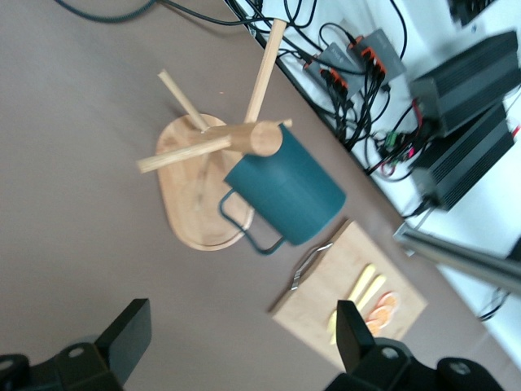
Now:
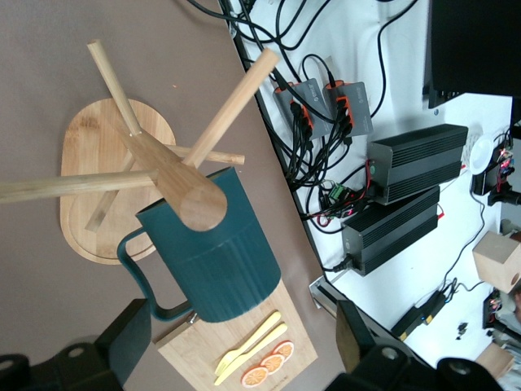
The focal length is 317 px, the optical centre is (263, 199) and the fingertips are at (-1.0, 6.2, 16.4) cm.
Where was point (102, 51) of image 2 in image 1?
[169, 76]
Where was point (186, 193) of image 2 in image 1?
[251, 131]
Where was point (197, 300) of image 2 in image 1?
[285, 227]
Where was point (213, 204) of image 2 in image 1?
[272, 134]
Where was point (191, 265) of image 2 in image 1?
[274, 200]
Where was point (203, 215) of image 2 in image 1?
[267, 143]
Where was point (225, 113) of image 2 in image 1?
[261, 76]
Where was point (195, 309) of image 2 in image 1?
[286, 237]
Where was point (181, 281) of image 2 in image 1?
[270, 218]
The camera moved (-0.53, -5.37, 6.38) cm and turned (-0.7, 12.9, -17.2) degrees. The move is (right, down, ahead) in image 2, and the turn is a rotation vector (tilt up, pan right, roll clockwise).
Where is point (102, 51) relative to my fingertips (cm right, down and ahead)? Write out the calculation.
Same point in image 1: (169, 76)
Lens distortion: small
Corrected for the turn = (169, 76) rotated by (0.7, -12.9, 17.2) degrees = (132, 25)
Shift in x = 132 - 102 = 30 px
Pixels from centre = 132 - 263 = -131 px
Depth = (focal length * move right - pixels from centre * move ahead) / shift = (317 * (-0.53) - (-131) * 6.38) / 30 = (-168.01 - (-835.78)) / 30 = 667.77 / 30 = 22.3 cm
Right of the camera = (x - centre x) * depth / focal length = (102 - 263) * 22.3 / 317 = -11.3 cm
Down from the camera = (y - centre y) * depth / focal length = (51 - 199) * 22.3 / 317 = -10.4 cm
From the fingertips = (right, down, depth) - fingertips = (-11.3, -10.4, 22.3) - (-1.0, 6.2, 16.4) = (-10.3, -16.6, 5.9) cm
Is that point where the fingertips would close? no
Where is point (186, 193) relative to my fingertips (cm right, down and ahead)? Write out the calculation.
Same point in image 1: (251, 131)
Lens distortion: small
Corrected for the turn = (251, 131) rotated by (0.7, -12.9, 17.2) degrees = (201, 114)
Shift in y = 114 - 193 = -79 px
Pixels from centre = 114 - 199 = -85 px
Depth = (focal length * move down - pixels from centre * move ahead) / shift = (317 * (-5.37) - (-85) * 6.38) / (-79) = (-1702.29 - (-542.3)) / (-79) = -1159.99 / (-79) = 14.7 cm
Right of the camera = (x - centre x) * depth / focal length = (186 - 263) * 14.7 / 317 = -3.6 cm
Down from the camera = (y - centre y) * depth / focal length = (193 - 199) * 14.7 / 317 = -0.3 cm
From the fingertips = (right, down, depth) - fingertips = (-3.6, -0.3, 14.7) - (-1.0, 6.2, 16.4) = (-2.6, -6.5, -1.7) cm
Is that point where the fingertips would close? no
